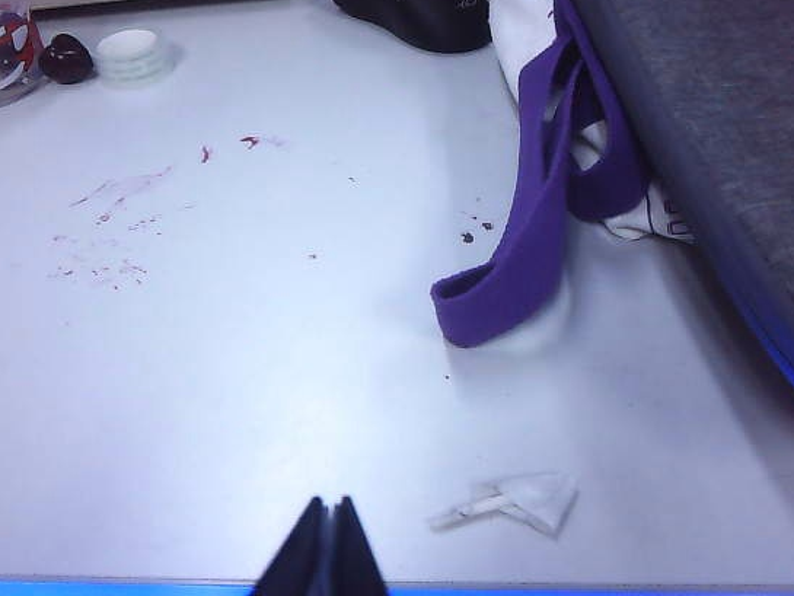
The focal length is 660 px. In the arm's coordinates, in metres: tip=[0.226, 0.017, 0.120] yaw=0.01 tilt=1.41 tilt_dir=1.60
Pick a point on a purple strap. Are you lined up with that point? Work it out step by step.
Purple strap: at (536, 209)
Where the gripper would land if lowered vertically: below the image
Gap right in the image ≈ 0.053 m
Gap up in the image ≈ 0.139 m
Image right, in the arm's axes = (cos(yaw), sin(yaw)) = (cos(0.01), sin(0.01)) = (1.000, 0.010)
Image up, in the arm's axes = (-sin(yaw), cos(yaw)) = (-0.010, 1.000)
Move = gap right × image right + gap up × image up = 0.053 × (1.000, 0.010) + 0.139 × (-0.010, 1.000) = (0.052, 0.140) m
New position = tip + move = (0.226, 0.017) + (0.052, 0.140) = (0.278, 0.157) m
Distance to move = √(0.052² + 0.140²) = 0.149 m
Lined up (within 0.02 m)? 0.149 ≥ 0.02, so no
